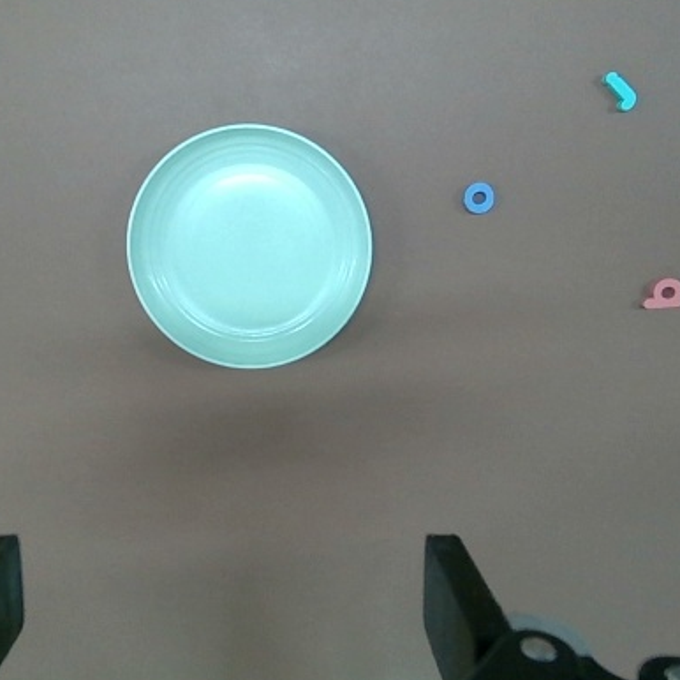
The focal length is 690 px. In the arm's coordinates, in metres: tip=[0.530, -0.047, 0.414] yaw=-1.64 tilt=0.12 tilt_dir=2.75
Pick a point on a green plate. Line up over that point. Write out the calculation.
Green plate: pixel (249, 243)
Spot straight below the gripper: (275, 263)
Gap right in the image: about -0.022 m
Gap up in the image: about 0.017 m
Image right, in the arm's axes = (cos(yaw), sin(yaw)) = (cos(-1.64), sin(-1.64)) = (-0.069, -0.998)
Image up, in the arm's axes = (-sin(yaw), cos(yaw)) = (0.998, -0.069)
Move = gap right * image right + gap up * image up = -0.022 * (-0.069, -0.998) + 0.017 * (0.998, -0.069) = (0.018, 0.021) m
Target = tip + move = (0.530, -0.047) + (0.018, 0.021) = (0.548, -0.026) m
Distance to move = sqrt(0.018^2 + 0.021^2) = 0.028 m
Lined up before moving (within 0.02 m)? 0.028 >= 0.02, so no
